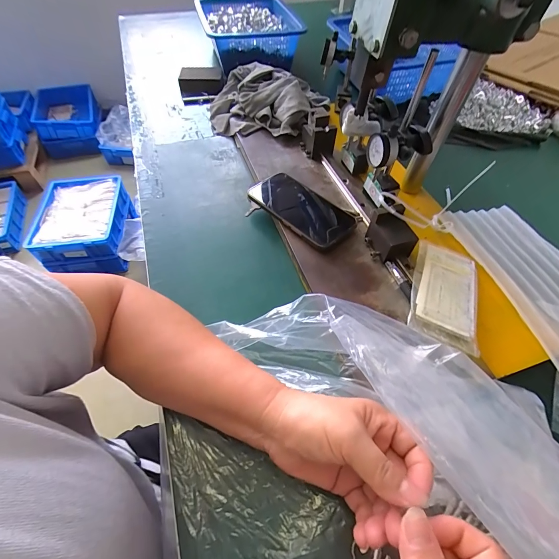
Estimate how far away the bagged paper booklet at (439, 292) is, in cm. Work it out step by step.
Endpoints: (420, 241), (479, 358)
Physical span: about 15.4 cm
Apparent span = sqrt((479 - 420)^2 + (358 - 241)^2) = 131 px
Focal length: about 310 px
Depth = focal length * physical span / apparent span = 310 * 15.4 / 131 = 36.4 cm
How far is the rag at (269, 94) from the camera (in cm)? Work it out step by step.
Endpoints: (210, 104), (329, 103)
Physical span: about 23.5 cm
Apparent span = sqrt((329 - 210)^2 + (104 - 103)^2) = 119 px
Depth = focal length * physical span / apparent span = 310 * 23.5 / 119 = 61.2 cm
